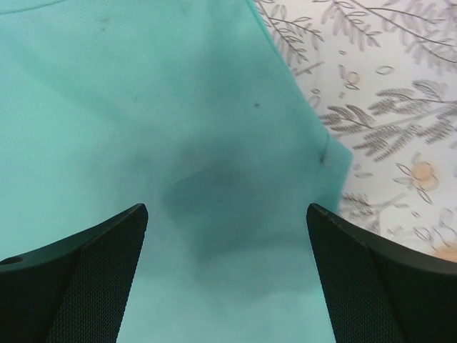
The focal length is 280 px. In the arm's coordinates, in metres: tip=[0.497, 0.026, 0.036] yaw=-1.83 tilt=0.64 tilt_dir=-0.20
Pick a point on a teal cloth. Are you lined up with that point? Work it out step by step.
Teal cloth: at (167, 105)
Spot straight below the gripper: (227, 200)
Offset right in the image ≈ -0.033 m
Offset up in the image ≈ 0.054 m
Image right, in the arm's axes = (cos(yaw), sin(yaw)) = (cos(-1.83), sin(-1.83)) = (-0.256, -0.967)
Image up, in the arm's axes = (-sin(yaw), cos(yaw)) = (0.967, -0.256)
Move = offset right × image right + offset up × image up = -0.033 × (-0.256, -0.967) + 0.054 × (0.967, -0.256) = (0.061, 0.018) m
Target = tip + move = (0.497, 0.026) + (0.061, 0.018) = (0.558, 0.044) m
Length of the move = √(0.061² + 0.018²) = 0.064 m
Lined up (within 0.02 m)? 0.064 ≥ 0.02, so no
